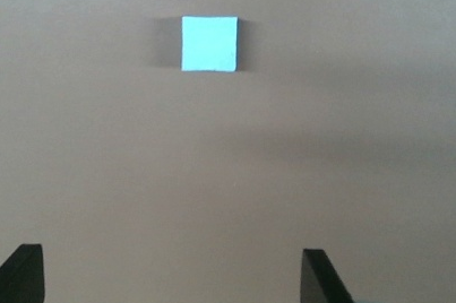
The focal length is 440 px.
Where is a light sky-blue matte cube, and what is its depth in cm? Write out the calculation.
Position in the image: (208, 37)
Edge pixels: (183, 43), (237, 44)
Size in the image = √((237 − 183)² + (44 − 43)²) = 54 px
True size ≈ 5.9 cm
Depth = focal length × true size / size in the image = 440 × 5.9 / 54 = 48.1 cm
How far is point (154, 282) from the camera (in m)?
0.592
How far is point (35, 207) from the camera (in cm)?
57.5
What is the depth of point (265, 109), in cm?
54.3
